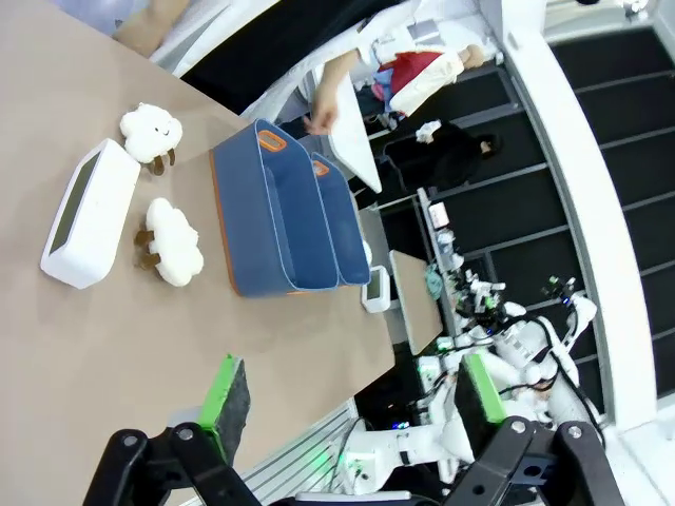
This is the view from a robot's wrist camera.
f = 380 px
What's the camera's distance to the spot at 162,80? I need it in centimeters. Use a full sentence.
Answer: The spot at 162,80 sits 50.1 centimeters from the camera.
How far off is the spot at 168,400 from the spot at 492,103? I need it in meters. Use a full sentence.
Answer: distance from the spot at 492,103 to the spot at 168,400 is roughly 4.342 meters
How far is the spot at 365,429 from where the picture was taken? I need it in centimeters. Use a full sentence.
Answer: The spot at 365,429 has a depth from the camera of 115.6 centimeters.
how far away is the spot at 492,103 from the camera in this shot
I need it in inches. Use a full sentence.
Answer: From where the picture was taken, the spot at 492,103 is about 148.9 inches away.
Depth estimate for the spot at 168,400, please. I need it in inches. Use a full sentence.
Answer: The spot at 168,400 lies at roughly 14.9 inches from the camera.
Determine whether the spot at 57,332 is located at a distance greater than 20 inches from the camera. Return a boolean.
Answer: False
